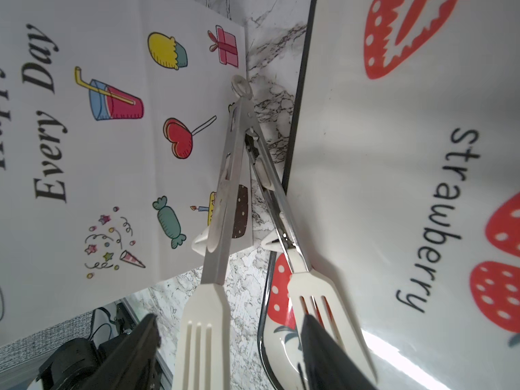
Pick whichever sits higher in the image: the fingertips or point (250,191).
point (250,191)
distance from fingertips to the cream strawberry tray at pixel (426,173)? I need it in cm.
14.7
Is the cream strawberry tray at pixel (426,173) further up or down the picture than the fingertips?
up
